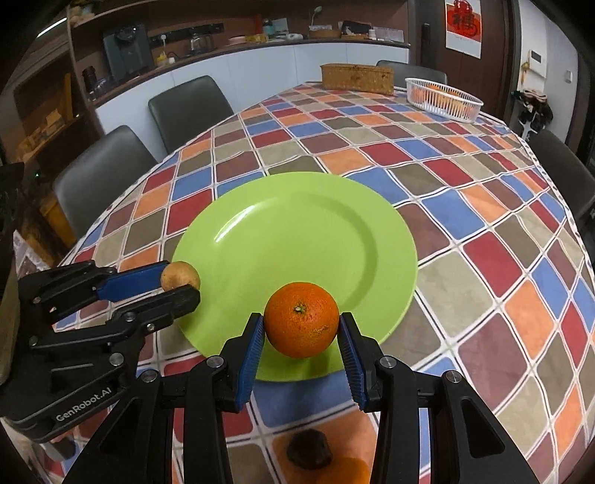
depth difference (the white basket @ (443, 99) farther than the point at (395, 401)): 0.389 metres
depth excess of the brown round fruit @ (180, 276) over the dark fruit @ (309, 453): 0.035 metres
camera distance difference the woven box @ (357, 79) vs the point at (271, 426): 0.466 metres
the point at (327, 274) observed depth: 0.189 metres
